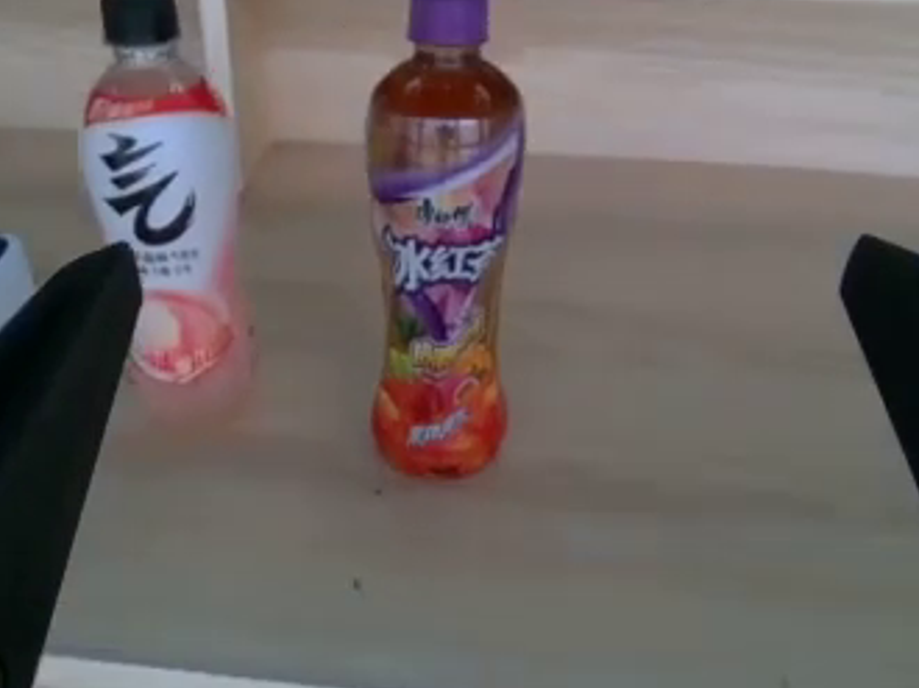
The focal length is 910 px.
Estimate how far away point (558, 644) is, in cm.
32.4
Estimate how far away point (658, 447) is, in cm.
40.7
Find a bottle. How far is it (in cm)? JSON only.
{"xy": [444, 112], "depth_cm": 26.2}
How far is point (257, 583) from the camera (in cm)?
33.8
